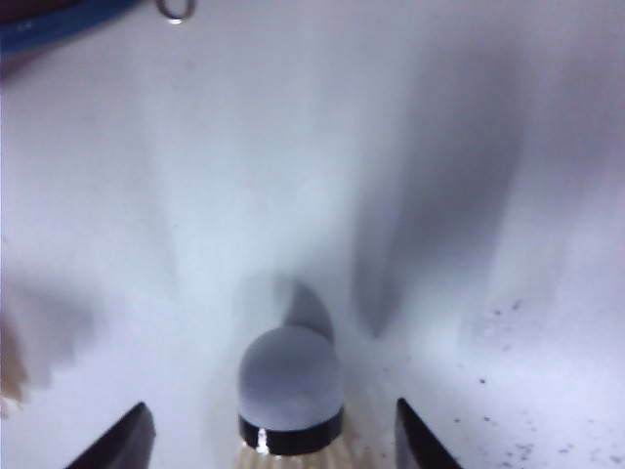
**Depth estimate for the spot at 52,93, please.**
10.8 centimeters.

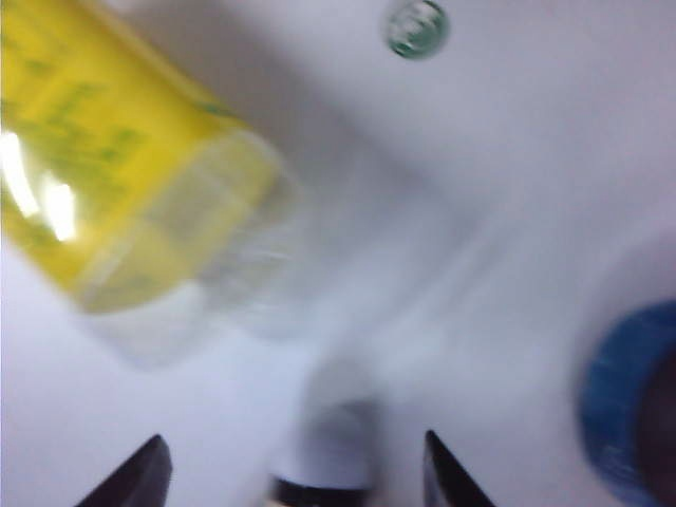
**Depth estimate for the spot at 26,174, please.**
9.7 centimeters.

